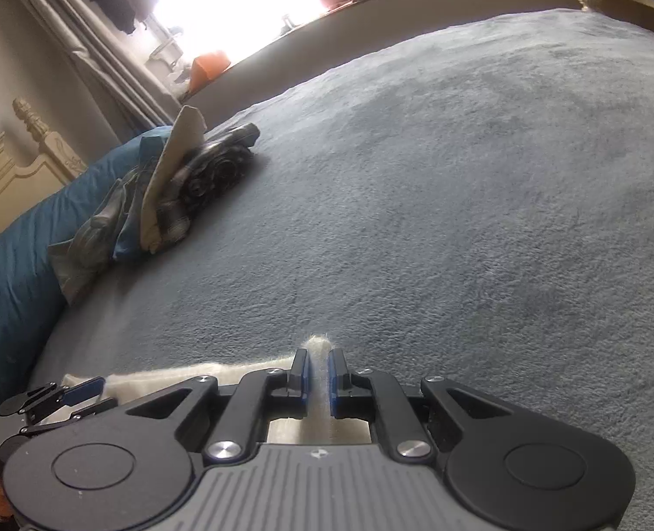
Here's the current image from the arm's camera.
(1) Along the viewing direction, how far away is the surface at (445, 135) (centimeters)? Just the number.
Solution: 27.8
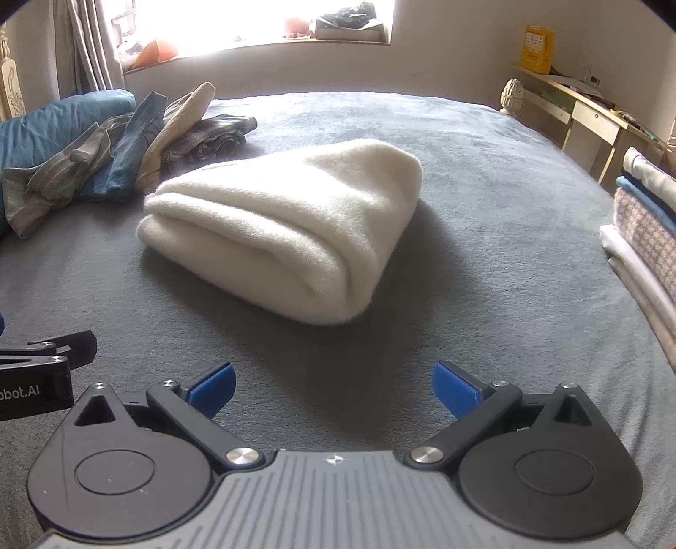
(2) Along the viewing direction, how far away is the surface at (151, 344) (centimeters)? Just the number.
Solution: 26.4
